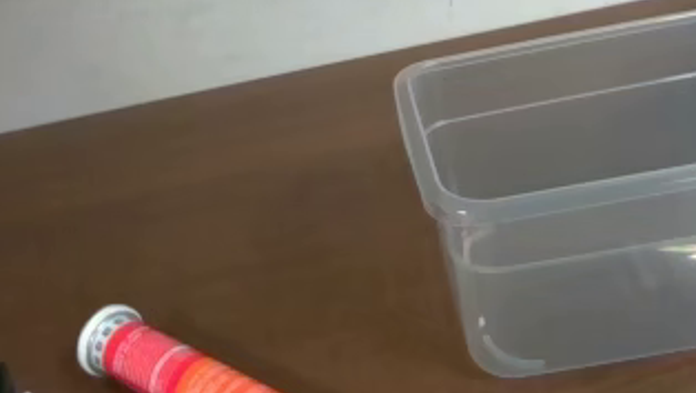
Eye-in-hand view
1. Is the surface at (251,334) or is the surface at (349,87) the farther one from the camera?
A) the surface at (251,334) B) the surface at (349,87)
B
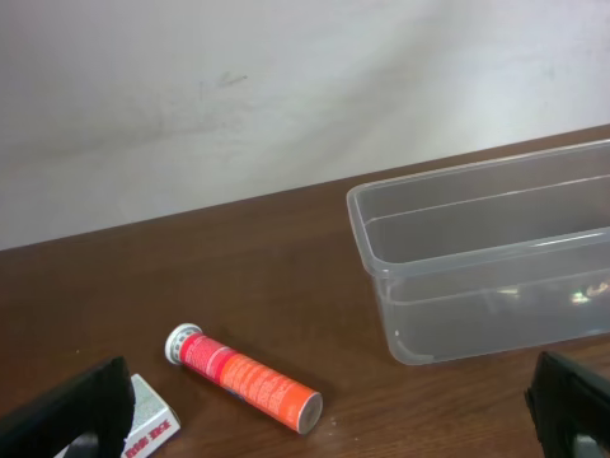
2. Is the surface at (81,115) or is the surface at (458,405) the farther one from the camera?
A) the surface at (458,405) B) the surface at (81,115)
B
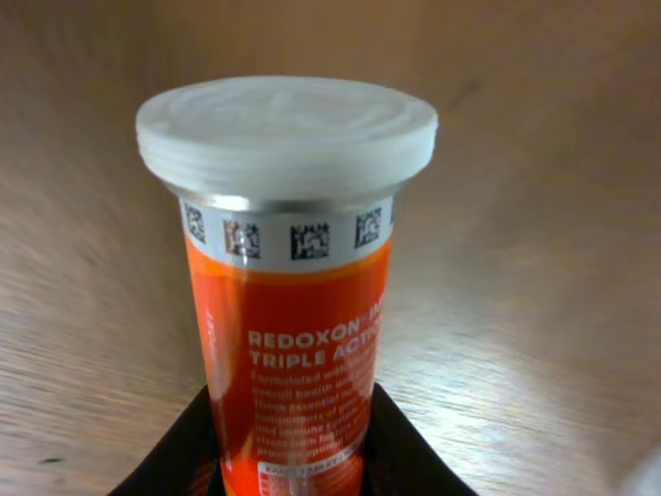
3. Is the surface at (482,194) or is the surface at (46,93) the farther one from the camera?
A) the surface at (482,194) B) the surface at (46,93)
A
